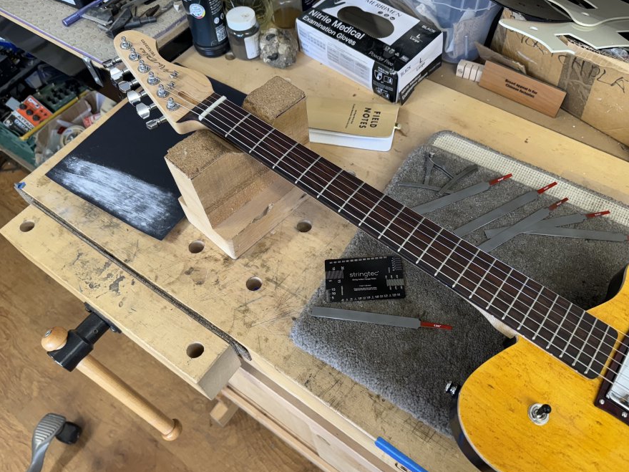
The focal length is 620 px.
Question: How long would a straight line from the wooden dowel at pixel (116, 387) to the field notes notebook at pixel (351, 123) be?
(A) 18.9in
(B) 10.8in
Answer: A

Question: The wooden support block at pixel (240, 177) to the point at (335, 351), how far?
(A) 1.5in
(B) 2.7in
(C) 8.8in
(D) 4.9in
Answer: C

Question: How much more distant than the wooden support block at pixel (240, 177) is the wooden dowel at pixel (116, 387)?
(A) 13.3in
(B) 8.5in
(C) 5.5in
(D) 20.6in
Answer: C

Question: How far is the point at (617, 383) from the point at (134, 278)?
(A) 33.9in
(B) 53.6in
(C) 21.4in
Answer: C

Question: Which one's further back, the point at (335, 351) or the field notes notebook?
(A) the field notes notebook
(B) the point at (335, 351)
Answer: A

